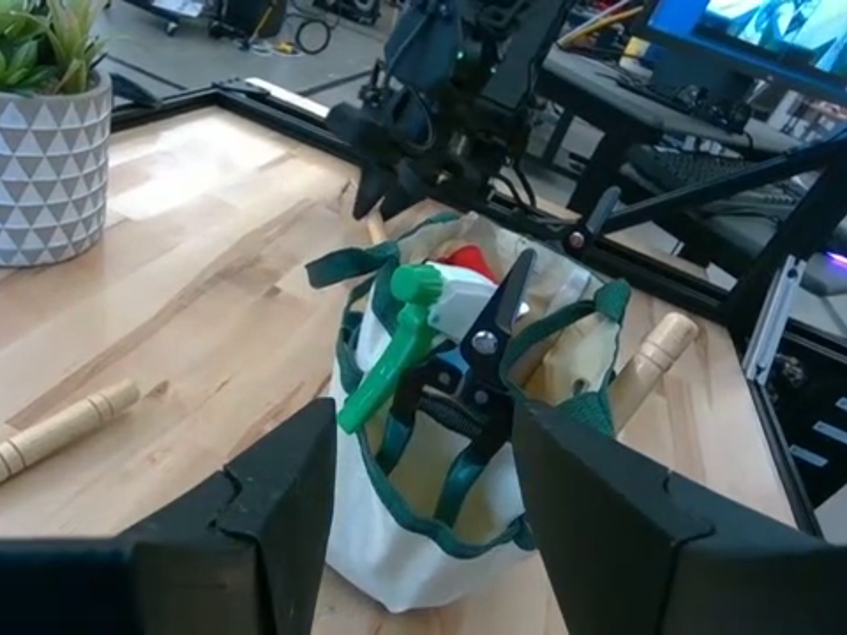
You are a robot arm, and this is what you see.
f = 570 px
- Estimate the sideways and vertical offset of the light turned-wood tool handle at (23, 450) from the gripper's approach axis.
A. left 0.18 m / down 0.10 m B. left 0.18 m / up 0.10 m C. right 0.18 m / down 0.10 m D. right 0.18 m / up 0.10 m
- A. left 0.18 m / down 0.10 m
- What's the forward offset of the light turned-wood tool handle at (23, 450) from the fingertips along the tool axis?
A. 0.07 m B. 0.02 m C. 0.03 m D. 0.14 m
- D. 0.14 m
